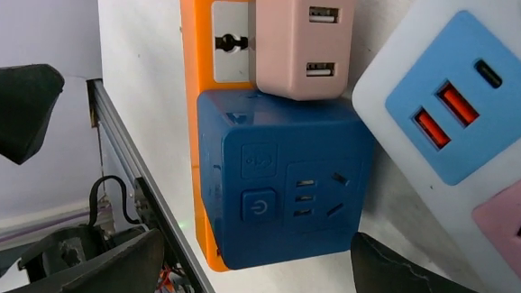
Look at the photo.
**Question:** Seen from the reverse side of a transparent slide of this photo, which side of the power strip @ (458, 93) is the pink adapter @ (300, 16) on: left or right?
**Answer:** right

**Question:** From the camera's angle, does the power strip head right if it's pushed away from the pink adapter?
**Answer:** yes

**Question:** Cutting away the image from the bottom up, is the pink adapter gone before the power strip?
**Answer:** no

